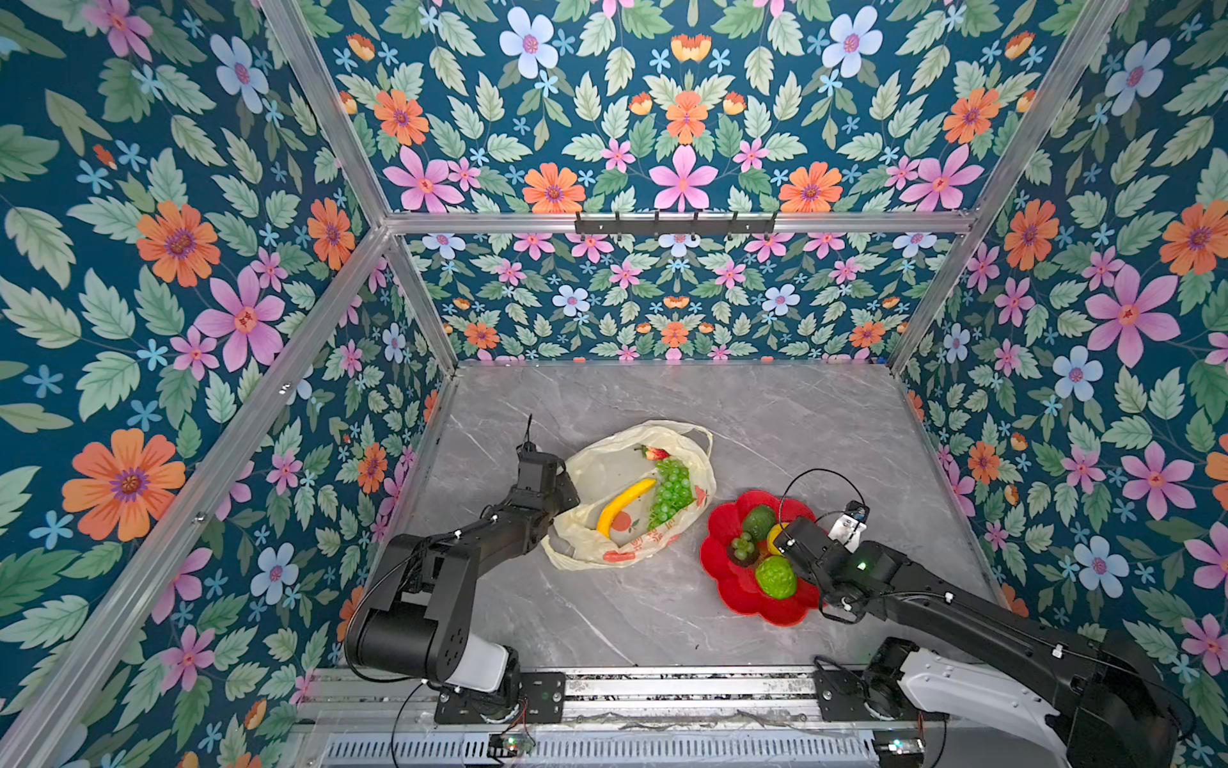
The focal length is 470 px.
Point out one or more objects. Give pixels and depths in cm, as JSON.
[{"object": "black hook rail", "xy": [736, 227], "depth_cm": 93.0}, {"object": "aluminium base rail", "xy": [762, 696], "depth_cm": 76.7}]
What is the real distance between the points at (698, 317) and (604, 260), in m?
0.27
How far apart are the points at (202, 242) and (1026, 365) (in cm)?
128.9
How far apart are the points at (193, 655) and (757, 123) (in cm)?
113.2
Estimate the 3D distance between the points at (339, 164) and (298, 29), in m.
0.19
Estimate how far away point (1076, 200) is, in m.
0.75
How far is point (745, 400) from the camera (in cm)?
115.7
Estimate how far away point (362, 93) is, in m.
0.78
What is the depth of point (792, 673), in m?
0.79
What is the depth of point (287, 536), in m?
0.73
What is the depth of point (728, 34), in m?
0.71
